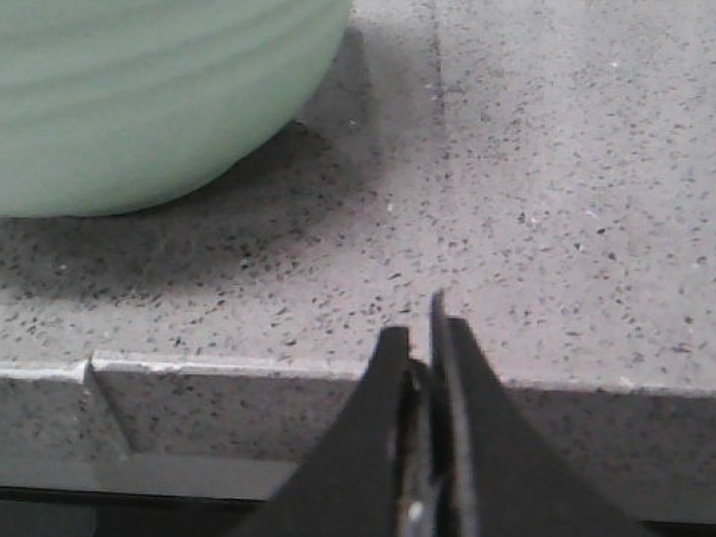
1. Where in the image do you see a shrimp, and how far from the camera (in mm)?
I'd need a view that shows the shrimp, and this one doesn't.
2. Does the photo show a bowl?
Yes
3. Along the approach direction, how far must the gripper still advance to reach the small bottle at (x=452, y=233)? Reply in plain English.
This photo doesn't show any small bottle.
